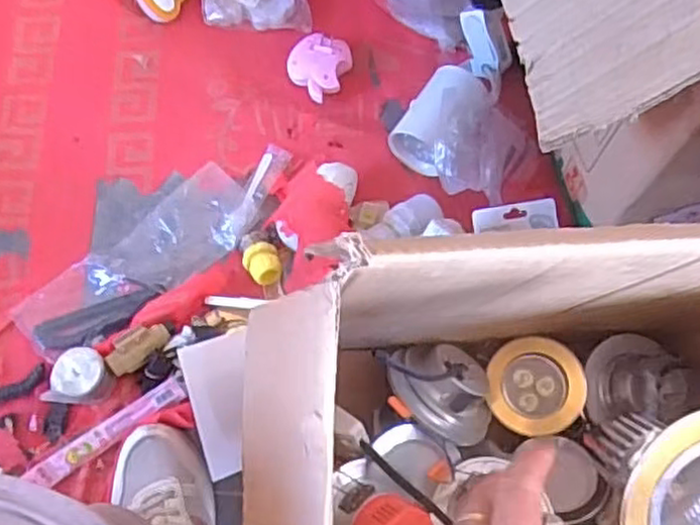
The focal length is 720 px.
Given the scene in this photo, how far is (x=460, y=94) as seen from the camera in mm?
785

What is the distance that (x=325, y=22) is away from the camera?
0.904m

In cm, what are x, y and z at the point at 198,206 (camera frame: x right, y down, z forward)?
(-16.9, -6.2, 80.2)

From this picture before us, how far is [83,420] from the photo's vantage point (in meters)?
0.718

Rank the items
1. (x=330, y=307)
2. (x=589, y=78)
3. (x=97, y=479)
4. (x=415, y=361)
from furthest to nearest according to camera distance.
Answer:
(x=97, y=479) → (x=415, y=361) → (x=589, y=78) → (x=330, y=307)

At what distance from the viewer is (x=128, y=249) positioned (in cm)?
78.8

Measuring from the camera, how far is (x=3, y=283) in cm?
77.7

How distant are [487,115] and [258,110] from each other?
0.885 feet

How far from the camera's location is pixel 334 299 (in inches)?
12.69

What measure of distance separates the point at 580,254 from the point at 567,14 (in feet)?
0.938

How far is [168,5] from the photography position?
2.915 ft

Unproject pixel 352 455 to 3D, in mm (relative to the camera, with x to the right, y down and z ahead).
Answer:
(2, 146, 547)

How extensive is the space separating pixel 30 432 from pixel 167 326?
167mm

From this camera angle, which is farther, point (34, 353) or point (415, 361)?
point (34, 353)

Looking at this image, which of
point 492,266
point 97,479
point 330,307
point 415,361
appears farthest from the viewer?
point 97,479

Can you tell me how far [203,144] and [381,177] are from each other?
8.34 inches

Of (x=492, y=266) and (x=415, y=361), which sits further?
(x=415, y=361)

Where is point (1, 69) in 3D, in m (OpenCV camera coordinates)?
(-0.423, -0.234, 0.875)

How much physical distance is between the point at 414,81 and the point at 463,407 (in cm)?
46.3

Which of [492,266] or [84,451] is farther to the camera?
[84,451]

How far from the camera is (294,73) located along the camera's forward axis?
862 millimetres

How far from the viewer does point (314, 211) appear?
0.717 m

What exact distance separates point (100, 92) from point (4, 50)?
13.7 centimetres
